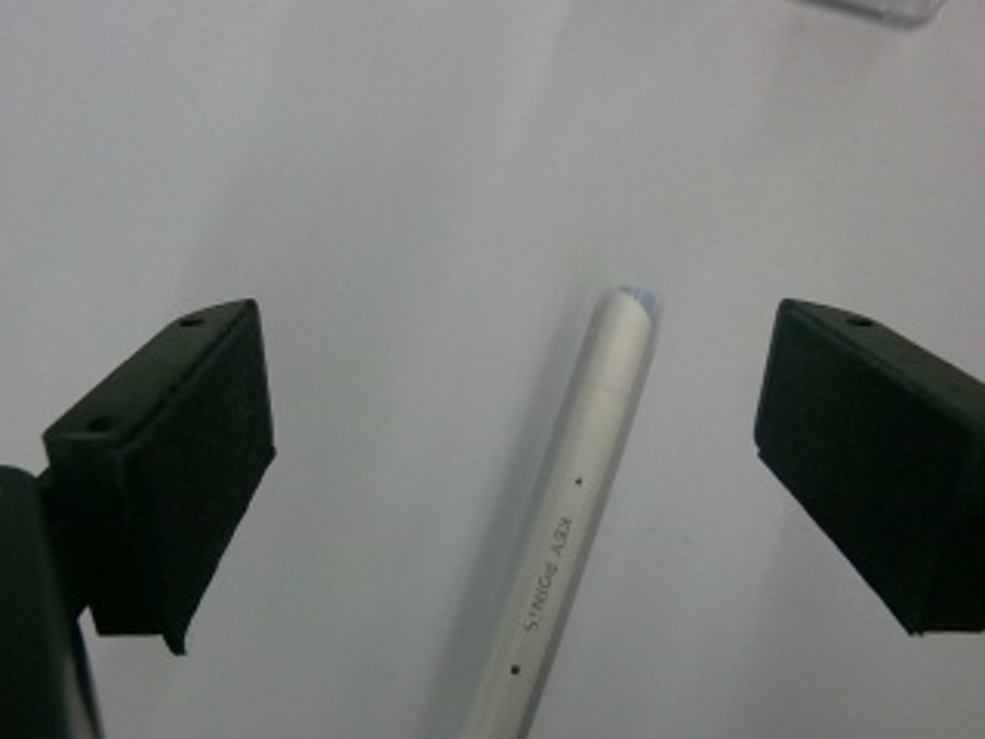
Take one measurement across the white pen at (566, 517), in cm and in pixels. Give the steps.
Actual span ~ 1.6 cm
Edges: (537, 508), (596, 527)
Span in the image = sqrt((596 - 537)**2 + (527 - 508)**2) = 62 px
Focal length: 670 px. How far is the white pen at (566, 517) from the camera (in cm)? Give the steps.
Distance = focal length * actual span / span in the image = 670 * 1.6 / 62 = 17.3 cm
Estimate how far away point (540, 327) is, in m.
0.187
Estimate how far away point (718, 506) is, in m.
0.176
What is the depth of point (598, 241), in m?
0.189
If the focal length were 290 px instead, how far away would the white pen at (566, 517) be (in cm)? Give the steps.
Distance = focal length * actual span / span in the image = 290 * 1.6 / 62 = 7.5 cm
